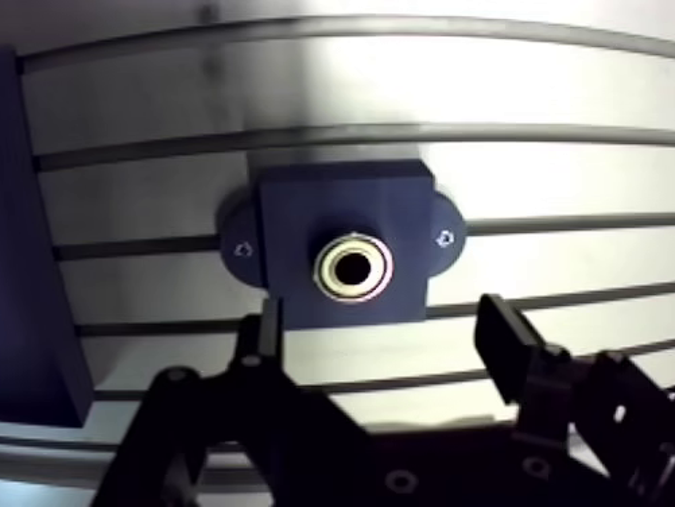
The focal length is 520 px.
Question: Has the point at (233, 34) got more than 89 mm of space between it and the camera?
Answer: yes

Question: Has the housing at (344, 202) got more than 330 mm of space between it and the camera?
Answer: no

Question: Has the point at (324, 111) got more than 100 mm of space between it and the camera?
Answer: yes

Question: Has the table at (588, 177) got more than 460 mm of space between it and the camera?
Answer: no

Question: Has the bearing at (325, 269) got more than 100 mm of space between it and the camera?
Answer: yes

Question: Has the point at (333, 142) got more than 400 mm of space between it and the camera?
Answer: no

